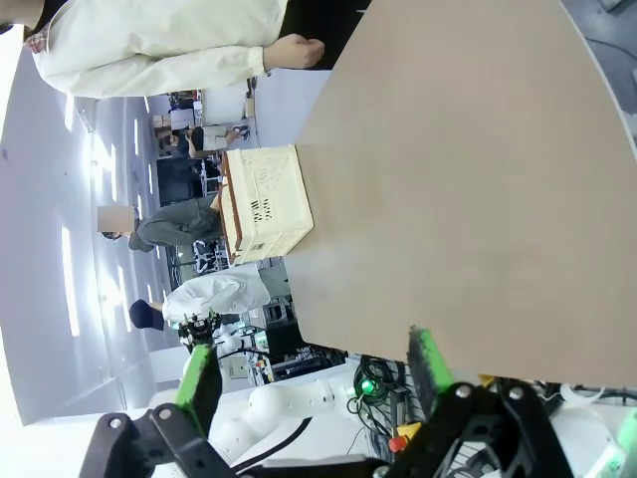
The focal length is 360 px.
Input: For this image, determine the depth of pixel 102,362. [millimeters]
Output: About 3254 mm.
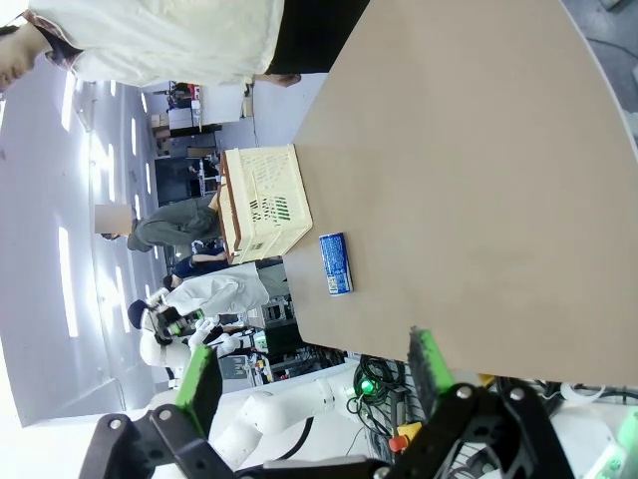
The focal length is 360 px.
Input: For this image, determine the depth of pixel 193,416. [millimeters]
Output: About 98 mm.
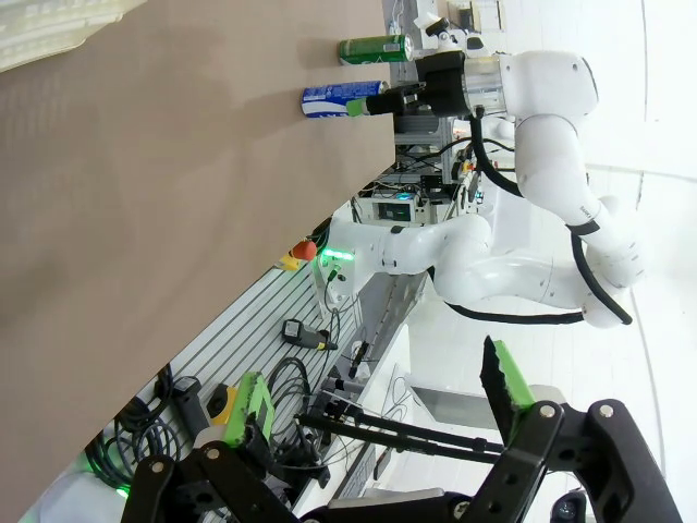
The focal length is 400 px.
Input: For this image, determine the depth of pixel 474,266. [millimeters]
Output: About 779 mm.
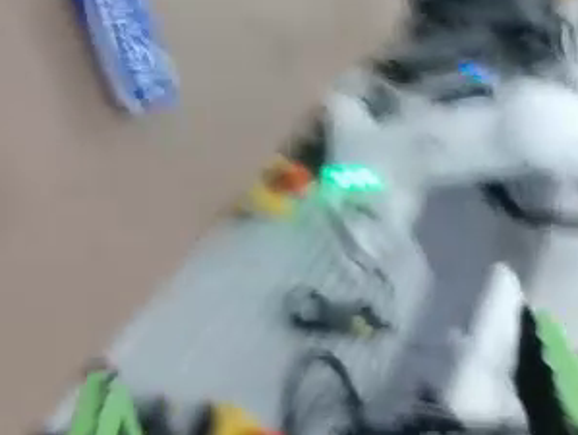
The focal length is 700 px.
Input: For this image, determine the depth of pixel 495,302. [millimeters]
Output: About 1338 mm.
